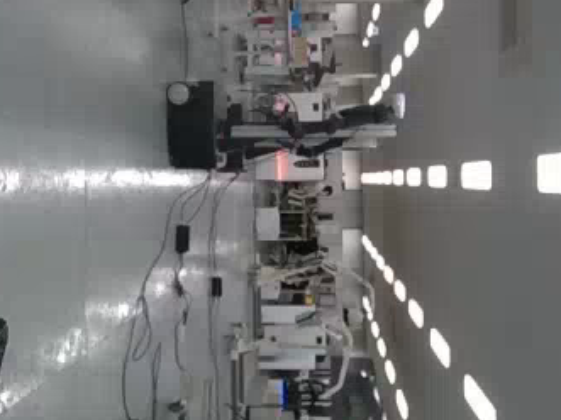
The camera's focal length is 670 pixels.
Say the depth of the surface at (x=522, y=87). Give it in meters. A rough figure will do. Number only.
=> 5.27
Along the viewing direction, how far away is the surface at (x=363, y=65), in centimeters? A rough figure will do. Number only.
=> 858
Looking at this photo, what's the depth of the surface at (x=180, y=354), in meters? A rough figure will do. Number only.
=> 4.89
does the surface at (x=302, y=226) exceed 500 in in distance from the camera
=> nope
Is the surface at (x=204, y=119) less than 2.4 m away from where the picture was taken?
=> nope
